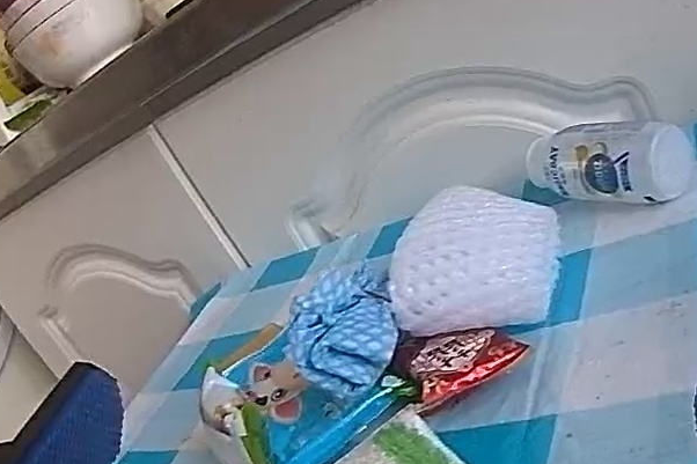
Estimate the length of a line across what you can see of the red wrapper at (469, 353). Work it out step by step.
True size: about 4.4 cm
Edge pixels: (414, 381), (506, 335)
Size in the image = sqrt((506 - 414)^2 + (381 - 335)^2) = 103 px
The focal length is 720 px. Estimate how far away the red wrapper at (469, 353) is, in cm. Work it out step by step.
Distance from the camera = focal length * true size / size in the image = 720 * 4.4 / 103 = 30.8 cm
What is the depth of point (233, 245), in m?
0.574
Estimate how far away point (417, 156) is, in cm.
48.2
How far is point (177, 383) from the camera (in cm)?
44.3
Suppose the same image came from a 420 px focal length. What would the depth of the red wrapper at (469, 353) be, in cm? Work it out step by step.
Distance from the camera = focal length * true size / size in the image = 420 * 4.4 / 103 = 17.9 cm
